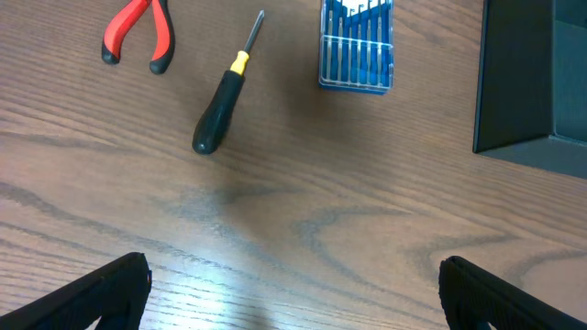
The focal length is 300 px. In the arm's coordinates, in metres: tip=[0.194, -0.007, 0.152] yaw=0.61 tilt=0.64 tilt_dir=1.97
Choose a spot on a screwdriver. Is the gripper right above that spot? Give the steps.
Screwdriver: pixel (215, 120)
Going straight down, the gripper lands at: (265, 237)
Error right in the picture: about -0.045 m
Error up in the picture: about 0.098 m
Picture right, in the arm's axes = (cos(yaw), sin(yaw)) = (cos(0.61), sin(0.61)) = (0.820, 0.573)
Picture up, in the arm's axes = (-sin(yaw), cos(yaw)) = (-0.573, 0.820)
Move = error right * picture right + error up * picture up = -0.045 * (0.820, 0.573) + 0.098 * (-0.573, 0.820) = (-0.093, 0.055) m
Goal = tip + move = (0.194, -0.007) + (-0.093, 0.055) = (0.101, 0.048) m
Distance to move = sqrt((-0.093)^2 + 0.055^2) = 0.108 m
Lined up (within 0.02 m)? 0.108 >= 0.02, so no
